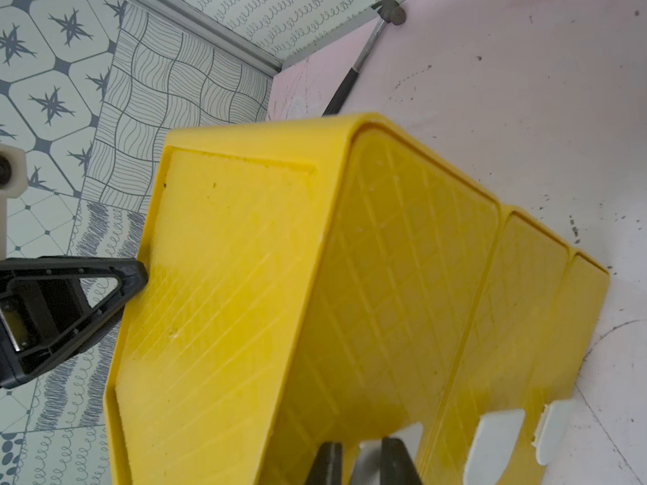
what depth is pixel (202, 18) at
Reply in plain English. Approximately 66.1 centimetres.
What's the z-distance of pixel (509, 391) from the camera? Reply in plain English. Somewhere near 15.0 centimetres.
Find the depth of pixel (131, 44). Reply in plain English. About 63.8 centimetres from the camera.
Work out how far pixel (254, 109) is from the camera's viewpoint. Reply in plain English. Somewhere near 76.1 centimetres.
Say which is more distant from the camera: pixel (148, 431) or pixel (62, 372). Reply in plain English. Pixel (62, 372) is more distant.
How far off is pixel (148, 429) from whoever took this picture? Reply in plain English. Around 16.7 centimetres.
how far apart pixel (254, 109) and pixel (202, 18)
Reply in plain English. Close to 16.5 centimetres.
